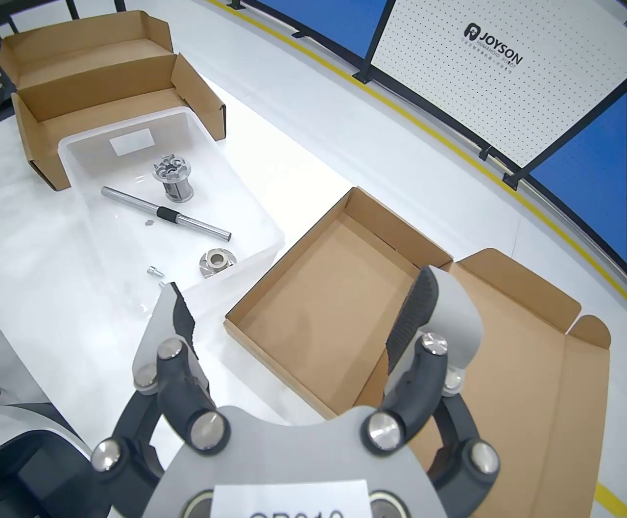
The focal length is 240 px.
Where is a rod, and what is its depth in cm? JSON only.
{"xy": [164, 213], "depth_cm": 36.5}
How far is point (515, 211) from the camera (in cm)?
137.7
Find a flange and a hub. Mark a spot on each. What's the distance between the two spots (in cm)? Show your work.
Flange: at (216, 260), depth: about 35.0 cm
Hub: at (175, 179), depth: about 35.9 cm
Difference across the image: about 14.2 cm
Depth difference = 35.9 - 35.0 = 0.9 cm
Straight-line distance = sqrt(difference across the image^2 + depth difference^2) = sqrt(14.2^2 + 0.9^2) = 14.2 cm
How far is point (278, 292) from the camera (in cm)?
35.9
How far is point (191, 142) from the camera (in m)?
0.436
